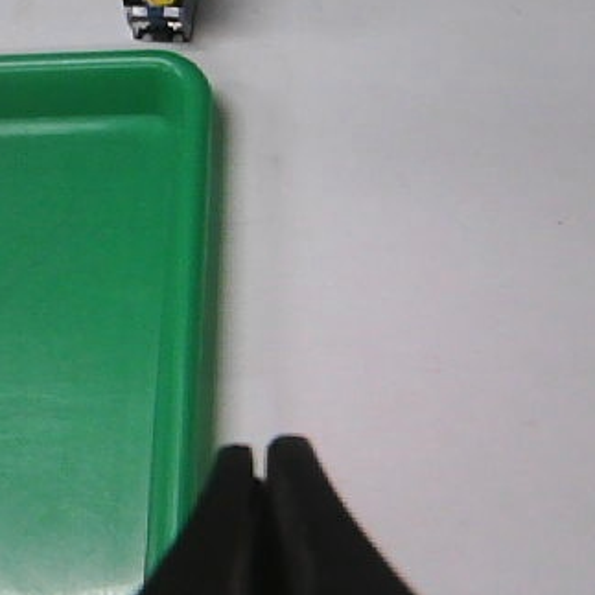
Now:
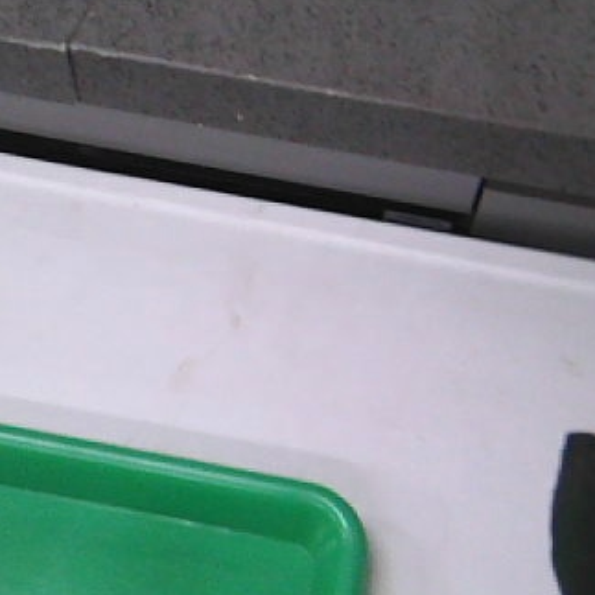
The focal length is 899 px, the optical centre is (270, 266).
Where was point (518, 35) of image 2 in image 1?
out of view
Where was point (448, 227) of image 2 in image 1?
out of view
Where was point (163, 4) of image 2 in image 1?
out of view
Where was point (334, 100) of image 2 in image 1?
out of view
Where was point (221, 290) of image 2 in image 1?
out of view
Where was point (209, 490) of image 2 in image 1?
[57, 78]
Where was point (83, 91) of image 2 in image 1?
out of view
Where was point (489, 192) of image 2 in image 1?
out of view
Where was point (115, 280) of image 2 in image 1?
out of view
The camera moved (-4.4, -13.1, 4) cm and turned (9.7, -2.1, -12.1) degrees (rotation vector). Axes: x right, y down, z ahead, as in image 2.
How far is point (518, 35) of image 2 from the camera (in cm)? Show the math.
Same point in image 1: out of view, so can't triangulate
Estimated depth: about 47.3 cm
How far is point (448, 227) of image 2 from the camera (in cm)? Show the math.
Same point in image 1: out of view, so can't triangulate
Estimated depth: about 51.8 cm
